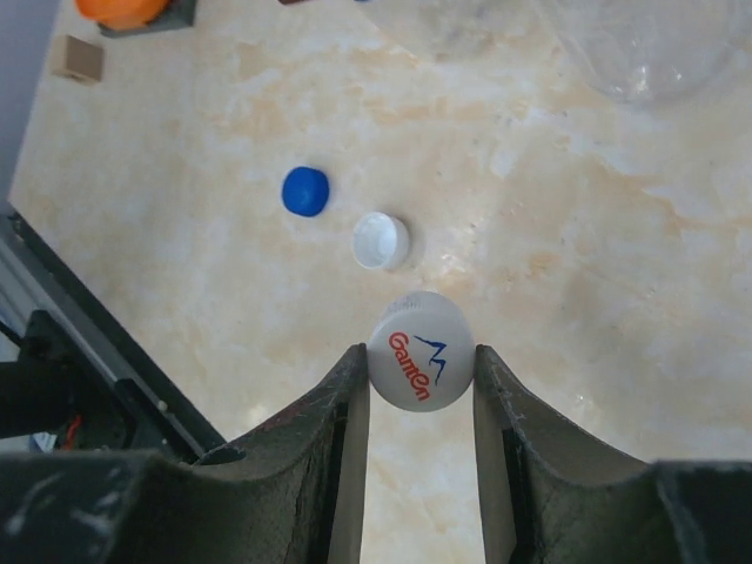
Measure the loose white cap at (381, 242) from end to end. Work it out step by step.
Real size ≈ 3.0 cm
Edges: (381, 213), (381, 268)
Size in pixels = 268 − 213 = 55 px
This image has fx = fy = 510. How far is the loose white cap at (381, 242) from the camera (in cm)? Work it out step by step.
Depth = focal length × real size / size in pixels = 510 × 3.0 / 55 = 27.8 cm
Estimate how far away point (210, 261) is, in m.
0.369
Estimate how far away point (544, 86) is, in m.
0.245
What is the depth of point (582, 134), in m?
0.235
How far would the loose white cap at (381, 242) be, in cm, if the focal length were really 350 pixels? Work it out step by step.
Depth = focal length × real size / size in pixels = 350 × 3.0 / 55 = 19.1 cm
